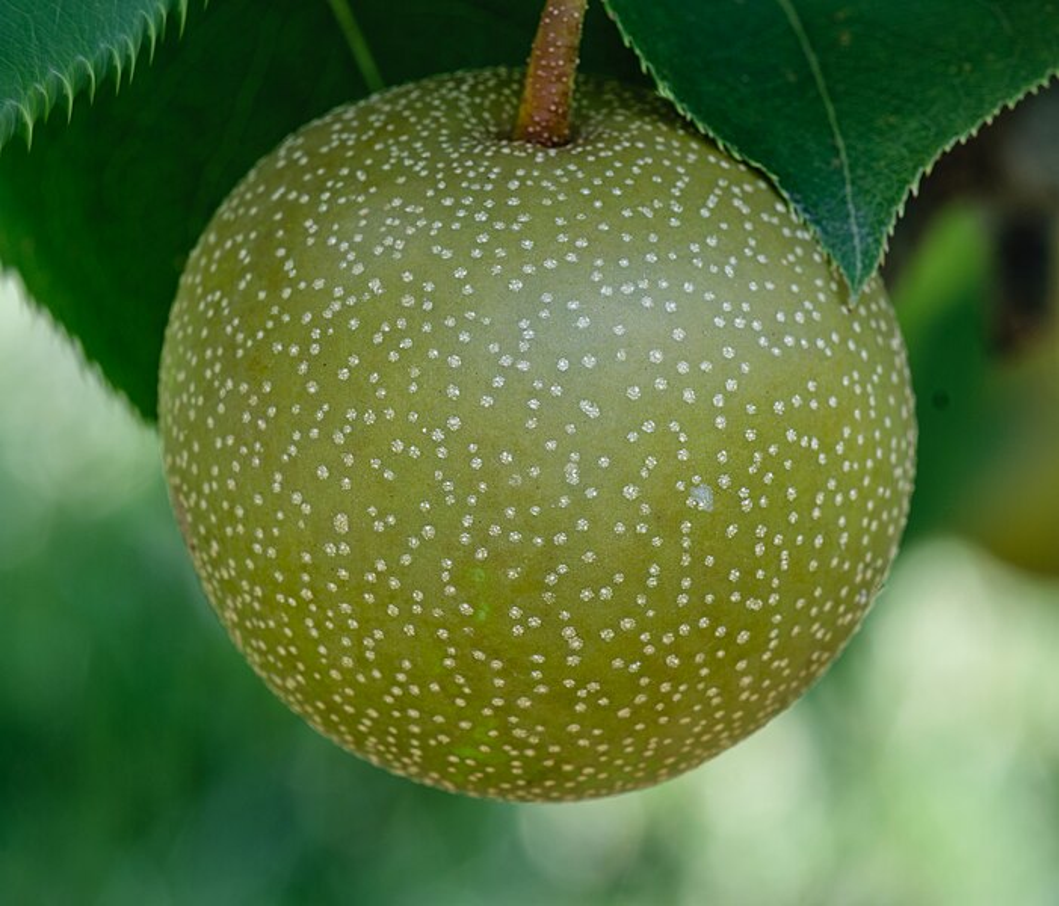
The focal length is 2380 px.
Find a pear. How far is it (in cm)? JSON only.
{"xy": [529, 438], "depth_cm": 24.9}
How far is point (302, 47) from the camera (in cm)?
31.2
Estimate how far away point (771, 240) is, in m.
0.265
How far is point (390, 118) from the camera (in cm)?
27.7
